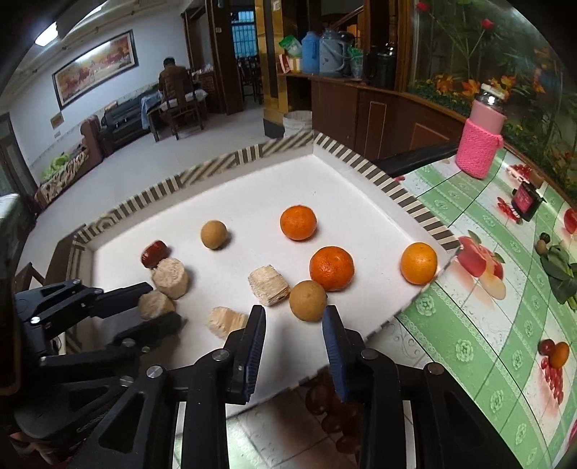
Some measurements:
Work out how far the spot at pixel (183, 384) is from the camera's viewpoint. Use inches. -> 2.5 inches.
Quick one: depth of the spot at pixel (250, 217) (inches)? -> 8.4 inches.
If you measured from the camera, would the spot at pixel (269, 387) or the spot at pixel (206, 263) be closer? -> The spot at pixel (269, 387).
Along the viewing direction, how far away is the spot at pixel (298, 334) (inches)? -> 5.8 inches.
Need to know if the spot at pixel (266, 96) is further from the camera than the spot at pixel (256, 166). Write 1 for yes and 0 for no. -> 1
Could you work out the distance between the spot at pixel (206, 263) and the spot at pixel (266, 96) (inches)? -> 87.2 inches.
